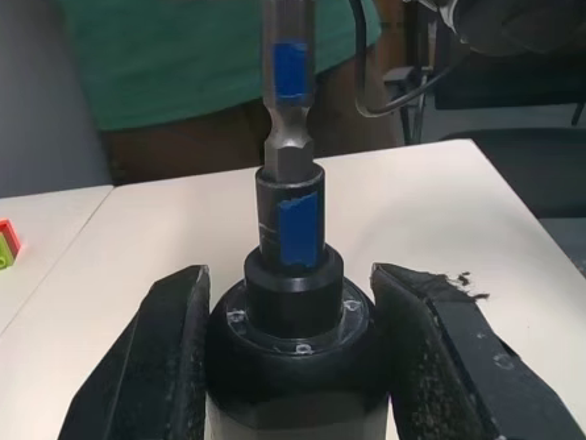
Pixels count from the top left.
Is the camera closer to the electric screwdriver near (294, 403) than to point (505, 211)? Yes.
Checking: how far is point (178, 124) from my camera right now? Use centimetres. About 64.5 centimetres.
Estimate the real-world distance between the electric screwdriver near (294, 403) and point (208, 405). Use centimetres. About 1.8 centimetres apart.
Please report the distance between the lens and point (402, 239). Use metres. Depth: 0.410 metres.
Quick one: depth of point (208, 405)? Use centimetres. Looks like 8.5 centimetres.
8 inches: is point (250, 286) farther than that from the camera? No.
